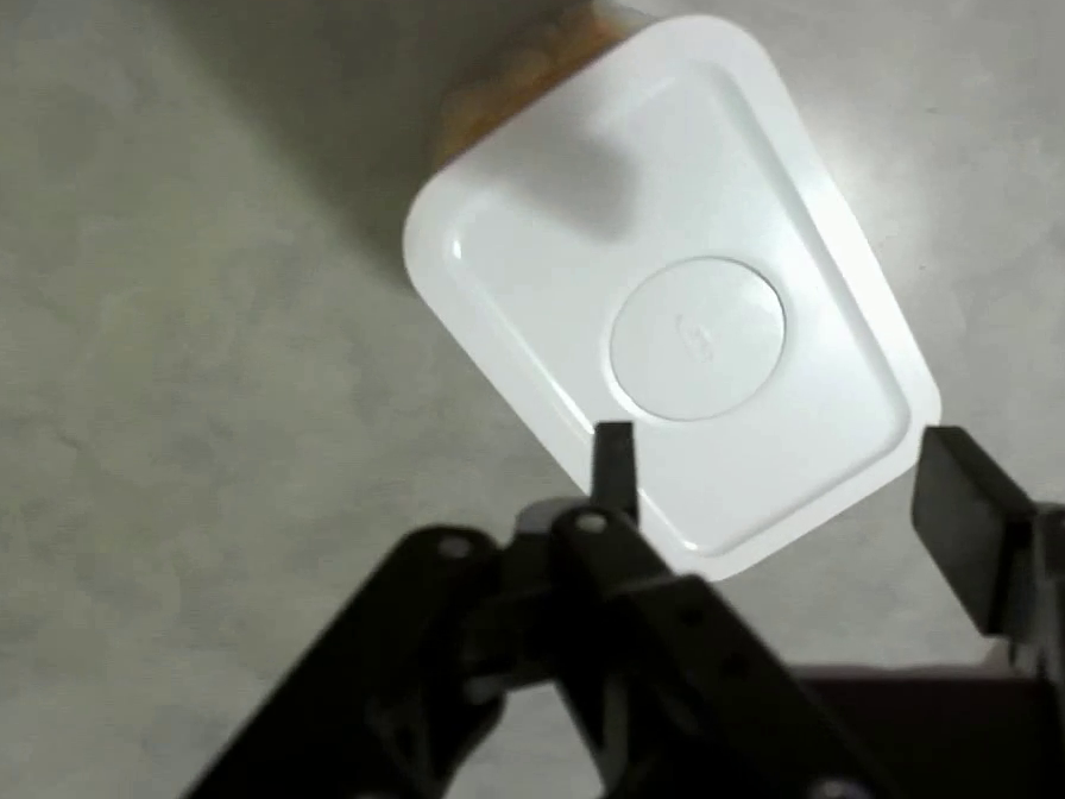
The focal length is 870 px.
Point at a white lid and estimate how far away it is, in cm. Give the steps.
Position in the image: (700, 337)
Edge pixels: (525, 420), (844, 202)
Size in pixels = √((844 - 525)² + (420 - 202)²) = 386 px
True size ≈ 10.6 cm
Depth = focal length × true size / size in pixels = 870 × 10.6 / 386 = 23.9 cm
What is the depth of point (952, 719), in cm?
8.9
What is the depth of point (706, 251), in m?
0.234
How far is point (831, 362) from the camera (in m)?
0.257
